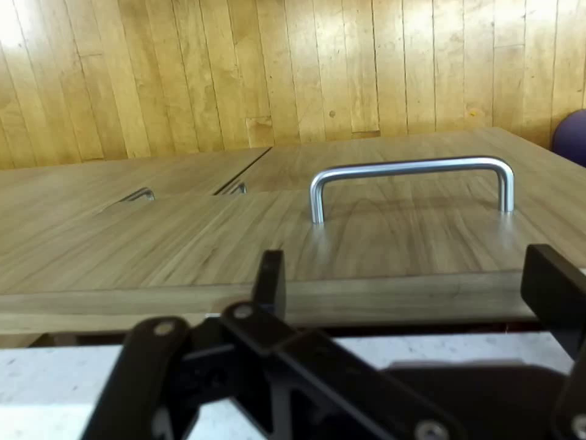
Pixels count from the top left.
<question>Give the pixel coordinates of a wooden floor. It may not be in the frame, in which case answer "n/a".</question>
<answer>(317, 73)</answer>
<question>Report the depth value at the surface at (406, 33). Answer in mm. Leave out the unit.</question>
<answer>872</answer>
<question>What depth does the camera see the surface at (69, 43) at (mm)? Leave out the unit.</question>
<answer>992</answer>
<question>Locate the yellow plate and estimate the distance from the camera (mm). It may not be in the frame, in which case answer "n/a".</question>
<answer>n/a</answer>
